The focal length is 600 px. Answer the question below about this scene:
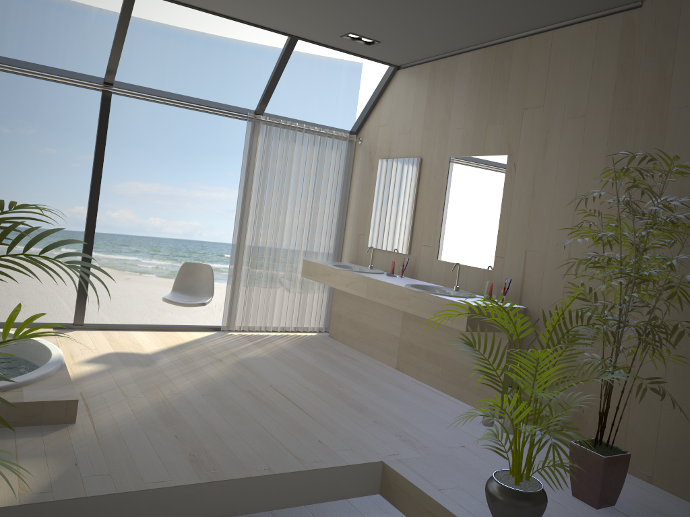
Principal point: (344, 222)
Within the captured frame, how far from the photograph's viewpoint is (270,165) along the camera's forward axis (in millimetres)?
5791

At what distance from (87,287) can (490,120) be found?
3.63m

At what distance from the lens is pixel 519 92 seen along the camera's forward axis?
4.39m

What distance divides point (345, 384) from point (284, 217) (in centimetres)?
200

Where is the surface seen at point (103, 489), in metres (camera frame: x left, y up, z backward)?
(0.99, -1.10, -2.45)

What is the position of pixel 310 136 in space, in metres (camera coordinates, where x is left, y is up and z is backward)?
(0.35, 0.86, -5.99)

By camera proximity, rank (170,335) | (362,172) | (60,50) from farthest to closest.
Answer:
(60,50) > (362,172) > (170,335)

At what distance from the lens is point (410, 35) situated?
4.79 metres

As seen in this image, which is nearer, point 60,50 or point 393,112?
point 393,112

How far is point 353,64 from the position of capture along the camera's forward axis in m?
16.4

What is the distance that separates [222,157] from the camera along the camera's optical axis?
1567 cm

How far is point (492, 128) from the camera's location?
4.58 m

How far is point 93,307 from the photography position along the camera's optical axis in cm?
1476

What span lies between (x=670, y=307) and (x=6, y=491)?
3295 millimetres

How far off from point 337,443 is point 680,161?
245cm

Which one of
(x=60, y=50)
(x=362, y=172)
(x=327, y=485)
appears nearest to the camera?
(x=327, y=485)

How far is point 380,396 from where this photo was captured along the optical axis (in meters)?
4.26

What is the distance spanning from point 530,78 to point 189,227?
12474mm

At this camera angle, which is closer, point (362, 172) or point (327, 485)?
point (327, 485)

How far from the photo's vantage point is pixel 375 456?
3.16 m

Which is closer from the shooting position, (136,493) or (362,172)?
(136,493)

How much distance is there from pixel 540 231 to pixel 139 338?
3354 mm

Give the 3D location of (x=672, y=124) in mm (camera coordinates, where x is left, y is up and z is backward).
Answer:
(-1843, 552, -3361)
